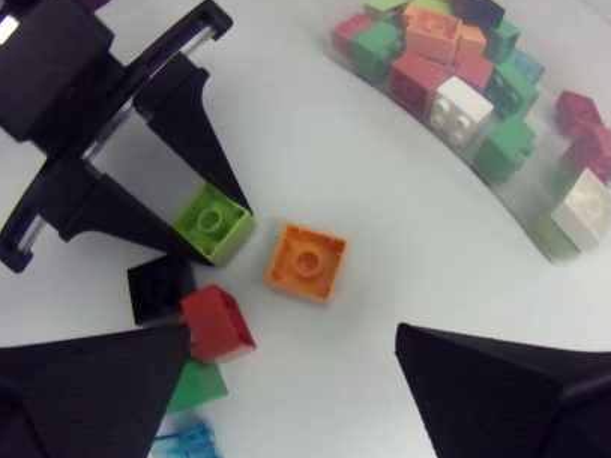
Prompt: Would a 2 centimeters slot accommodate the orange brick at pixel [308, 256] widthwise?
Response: No.

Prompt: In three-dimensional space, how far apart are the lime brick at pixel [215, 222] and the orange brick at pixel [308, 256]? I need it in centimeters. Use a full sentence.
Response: Taking depth into account, the lime brick at pixel [215, 222] and the orange brick at pixel [308, 256] are 5.5 centimeters apart.

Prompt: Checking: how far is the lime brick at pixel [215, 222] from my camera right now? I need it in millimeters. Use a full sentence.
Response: The lime brick at pixel [215, 222] lies at roughly 181 millimeters from the camera.

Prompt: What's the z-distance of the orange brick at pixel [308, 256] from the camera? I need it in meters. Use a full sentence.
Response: The depth of the orange brick at pixel [308, 256] is 0.163 meters.

